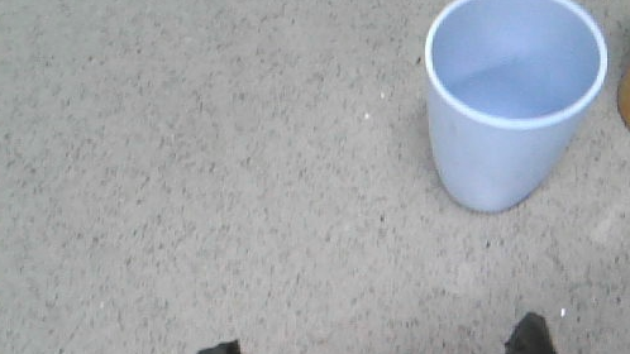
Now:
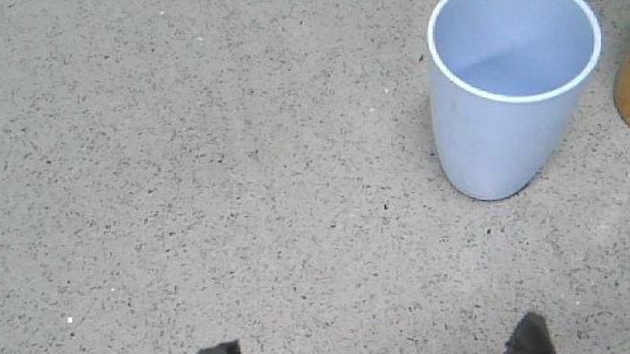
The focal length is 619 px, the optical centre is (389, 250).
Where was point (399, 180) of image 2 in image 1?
[395, 190]
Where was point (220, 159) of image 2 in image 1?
[211, 168]
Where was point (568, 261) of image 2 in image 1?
[569, 276]
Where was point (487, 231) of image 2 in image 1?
[486, 245]
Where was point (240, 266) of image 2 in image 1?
[233, 280]
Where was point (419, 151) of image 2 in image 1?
[416, 159]
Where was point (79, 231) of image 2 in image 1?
[66, 244]
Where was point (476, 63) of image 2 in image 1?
[476, 73]
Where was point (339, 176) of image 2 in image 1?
[334, 186]
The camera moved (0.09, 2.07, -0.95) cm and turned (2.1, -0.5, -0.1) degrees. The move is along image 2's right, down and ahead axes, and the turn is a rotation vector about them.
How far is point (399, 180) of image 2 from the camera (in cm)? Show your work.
In image 1: (395, 190)
Lens distortion: small
Corrected for the turn = (395, 190) rotated by (-2.1, 0.5, 0.1) degrees = (400, 213)
Parallax in y = 213 - 180 = 33 px
Pixels from centre = 213 - 250 = -37 px
Depth = (focal length · move down - pixels from centre · move ahead) / parallax = (619 · 2.07 - (-37) · (-0.95)) / 33 = (1281.33 - 35.15) / 33 = 1246.18 / 33 = 37.8 cm
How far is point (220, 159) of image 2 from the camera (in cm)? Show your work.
In image 1: (211, 168)
Lens distortion: small
Corrected for the turn = (211, 168) rotated by (-2.1, 0.5, 0.1) degrees = (218, 191)
Parallax in y = 191 - 159 = 32 px
Pixels from centre = 191 - 250 = -59 px
Depth = (focal length · move down - pixels from centre · move ahead) / parallax = (619 · 2.07 - (-59) · (-0.95)) / 32 = (1281.33 - 56.05) / 32 = 1225.28 / 32 = 38.3 cm
